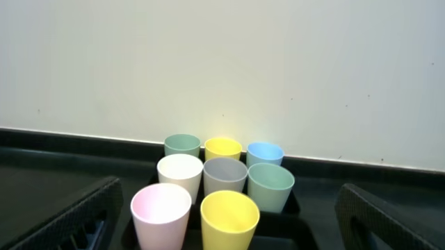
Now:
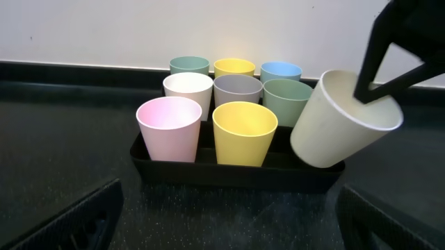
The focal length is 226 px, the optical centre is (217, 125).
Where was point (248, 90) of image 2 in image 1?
[234, 177]
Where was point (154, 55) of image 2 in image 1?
[150, 130]
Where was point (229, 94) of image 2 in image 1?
[217, 181]
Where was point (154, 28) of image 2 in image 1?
[153, 109]
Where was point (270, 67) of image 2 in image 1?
[255, 150]
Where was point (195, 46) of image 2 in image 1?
[189, 125]
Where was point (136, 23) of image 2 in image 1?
[137, 104]
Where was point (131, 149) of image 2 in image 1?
[123, 238]
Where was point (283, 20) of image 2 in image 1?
[266, 108]
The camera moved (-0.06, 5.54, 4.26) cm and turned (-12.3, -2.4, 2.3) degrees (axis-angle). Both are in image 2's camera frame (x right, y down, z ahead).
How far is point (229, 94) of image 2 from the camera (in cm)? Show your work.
Match in image 1: (217, 181)
Lens distortion: small
Without the rotation = (217, 181) rotated by (12.3, 2.4, -2.3) degrees = (228, 131)
Parallax in y = 131 − 94 = 37 px
Pixels from centre = 131 − 125 = 6 px
Depth = (focal length × move down − pixels from centre × move ahead) ÷ parallax = (226 × 5.54 − 6 × 4.26) ÷ 37 = (1252.04 − 25.56) ÷ 37 = 1226.48 ÷ 37 = 33.1 cm
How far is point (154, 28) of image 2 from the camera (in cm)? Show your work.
Match in image 1: (153, 109)
Lens distortion: small
Without the rotation = (153, 109) rotated by (12.3, 2.4, -2.3) degrees = (159, 62)
Parallax in y = 62 − 28 = 34 px
Pixels from centre = 62 − 125 = -63 px
Depth = (focal length × move down − pixels from centre × move ahead) ÷ parallax = (226 × 5.54 − (-63) × 4.26) ÷ 34 = (1252.04 − (-268.38)) ÷ 34 = 1520.42 ÷ 34 = 44.7 cm
